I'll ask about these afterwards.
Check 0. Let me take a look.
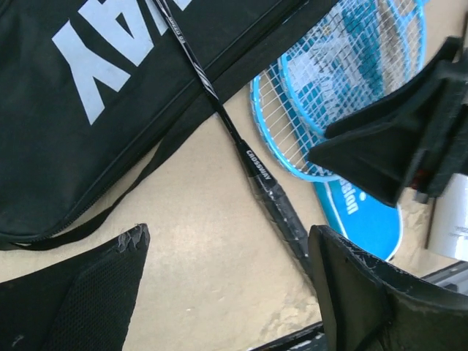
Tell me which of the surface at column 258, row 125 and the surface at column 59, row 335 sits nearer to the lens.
the surface at column 59, row 335
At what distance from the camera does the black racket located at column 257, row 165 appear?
approx. 0.273 m
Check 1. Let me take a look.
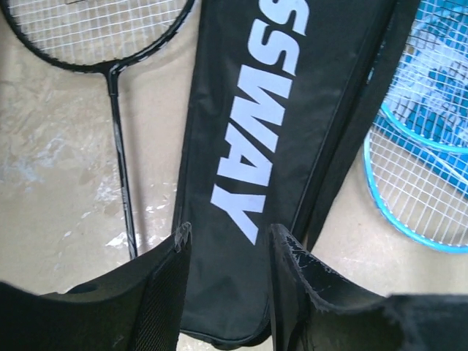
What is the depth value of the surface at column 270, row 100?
approx. 0.288 m
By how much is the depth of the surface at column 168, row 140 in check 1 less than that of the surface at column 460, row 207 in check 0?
0.127 m
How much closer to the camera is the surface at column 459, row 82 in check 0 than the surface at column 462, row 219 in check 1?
0.130 m
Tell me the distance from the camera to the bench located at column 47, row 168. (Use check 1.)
approx. 0.290 m
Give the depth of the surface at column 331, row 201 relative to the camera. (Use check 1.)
approx. 0.282 m
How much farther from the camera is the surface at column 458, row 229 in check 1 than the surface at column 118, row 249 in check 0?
0.175 m
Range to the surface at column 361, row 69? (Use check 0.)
approx. 0.333 m
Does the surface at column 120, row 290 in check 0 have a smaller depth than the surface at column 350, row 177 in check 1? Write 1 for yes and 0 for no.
1
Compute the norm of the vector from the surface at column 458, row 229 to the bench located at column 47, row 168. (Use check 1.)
approx. 0.390 m
